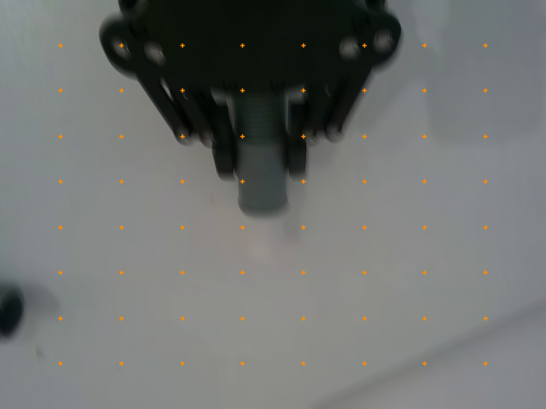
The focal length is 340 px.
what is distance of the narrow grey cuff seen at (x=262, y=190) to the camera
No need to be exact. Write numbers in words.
sixteen centimetres

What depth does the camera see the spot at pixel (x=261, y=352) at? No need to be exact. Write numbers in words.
twenty-six centimetres

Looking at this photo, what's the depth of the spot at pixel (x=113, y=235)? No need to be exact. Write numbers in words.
twenty centimetres

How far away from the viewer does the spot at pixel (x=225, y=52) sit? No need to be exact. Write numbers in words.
ten centimetres

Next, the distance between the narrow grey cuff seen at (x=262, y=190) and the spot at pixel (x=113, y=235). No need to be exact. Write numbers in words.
ten centimetres

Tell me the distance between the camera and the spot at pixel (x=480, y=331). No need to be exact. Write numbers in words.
twenty-nine centimetres

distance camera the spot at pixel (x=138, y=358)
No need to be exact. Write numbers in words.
twenty-five centimetres

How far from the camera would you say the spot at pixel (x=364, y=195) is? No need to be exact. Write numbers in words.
twenty centimetres

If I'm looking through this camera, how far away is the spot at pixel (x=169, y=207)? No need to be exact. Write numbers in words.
nineteen centimetres

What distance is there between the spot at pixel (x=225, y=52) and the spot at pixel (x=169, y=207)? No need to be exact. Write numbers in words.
eleven centimetres

